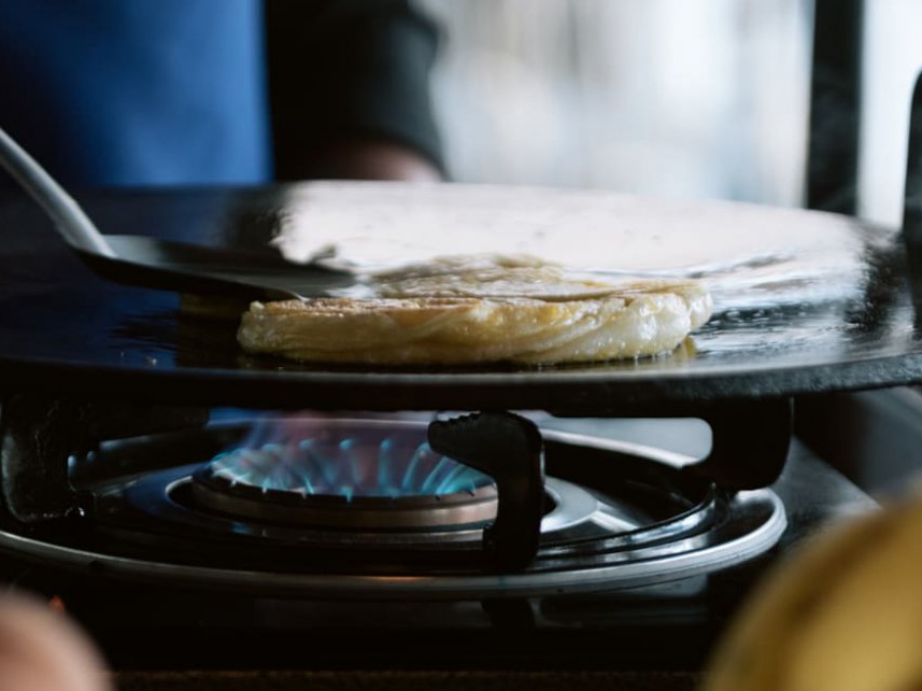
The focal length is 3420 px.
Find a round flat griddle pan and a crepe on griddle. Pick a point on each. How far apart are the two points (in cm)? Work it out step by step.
Round flat griddle pan: at (140, 344), depth ≈ 94.2 cm
Crepe on griddle: at (484, 314), depth ≈ 92.8 cm
Offset across the image ≈ 9.4 cm
Depth offset = 94.2 - 92.8 = 1.4 cm
Total distance = √(offset across the image² + depth offset²) = √(9.4² + 1.4²) = 9.5 cm
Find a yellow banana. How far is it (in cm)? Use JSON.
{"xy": [906, 659], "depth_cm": 63.8}
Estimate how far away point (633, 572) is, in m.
0.90
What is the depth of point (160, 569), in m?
0.89
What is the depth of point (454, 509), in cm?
94.1
